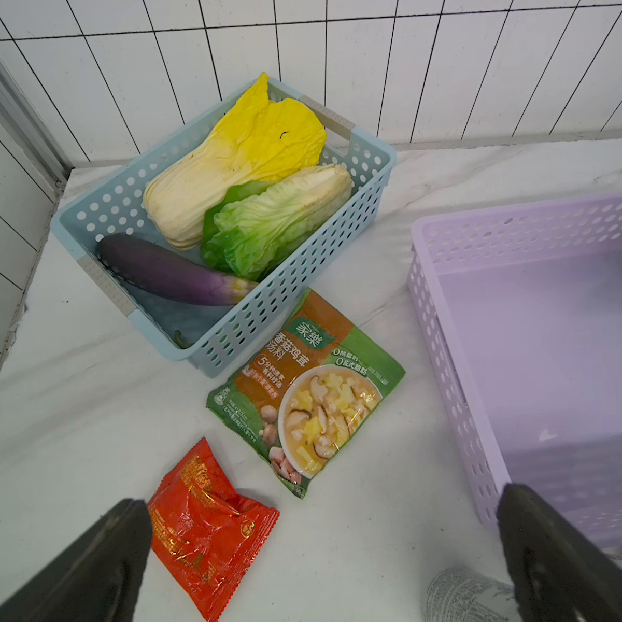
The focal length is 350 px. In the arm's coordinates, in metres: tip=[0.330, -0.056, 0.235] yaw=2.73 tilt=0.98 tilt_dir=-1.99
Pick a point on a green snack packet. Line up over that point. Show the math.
Green snack packet: at (302, 396)
Where the gripper would land: (302, 516)
Error right in the image ≈ 0.000 m
Error up in the image ≈ 0.092 m
Image right, in the arm's axes = (cos(yaw), sin(yaw)) = (cos(2.73), sin(2.73)) = (-0.916, 0.400)
Image up, in the arm's axes = (-sin(yaw), cos(yaw)) = (-0.400, -0.916)
Move = error right × image right + error up × image up = 0.000 × (-0.916, 0.400) + 0.092 × (-0.400, -0.916) = (-0.037, -0.084) m
Goal = tip + move = (0.330, -0.056) + (-0.037, -0.084) = (0.293, -0.140) m
Distance to move = √((-0.037)² + (-0.084)²) = 0.092 m
Already lined up (within 0.02 m)? 0.092 ≥ 0.02, so no
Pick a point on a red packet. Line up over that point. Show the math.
Red packet: at (212, 527)
Where the gripper would land: (302, 516)
Error right in the image ≈ -0.071 m
Error up in the image ≈ -0.007 m
Image right, in the arm's axes = (cos(yaw), sin(yaw)) = (cos(2.73), sin(2.73)) = (-0.916, 0.400)
Image up, in the arm's axes = (-sin(yaw), cos(yaw)) = (-0.400, -0.916)
Move = error right × image right + error up × image up = -0.071 × (-0.916, 0.400) + (-0.007) × (-0.400, -0.916) = (0.068, -0.022) m
Goal = tip + move = (0.330, -0.056) + (0.068, -0.022) = (0.398, -0.078) m
Distance to move = √(0.068² + (-0.022)²) = 0.071 m
Already lined up (within 0.02 m)? 0.071 ≥ 0.02, so no
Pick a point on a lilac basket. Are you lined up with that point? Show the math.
Lilac basket: at (613, 396)
Where the gripper would land: (302, 516)
Error right in the image ≈ 0.291 m
Error up in the image ≈ 0.091 m
Image right, in the arm's axes = (cos(yaw), sin(yaw)) = (cos(2.73), sin(2.73)) = (-0.916, 0.400)
Image up, in the arm's axes = (-sin(yaw), cos(yaw)) = (-0.400, -0.916)
Move = error right × image right + error up × image up = 0.291 × (-0.916, 0.400) + 0.091 × (-0.400, -0.916) = (-0.303, 0.033) m
Goal = tip + move = (0.330, -0.056) + (-0.303, 0.033) = (0.027, -0.023) m
Distance to move = √((-0.303)² + 0.033²) = 0.305 m
Lined up (within 0.02 m)? 0.305 ≥ 0.02, so no
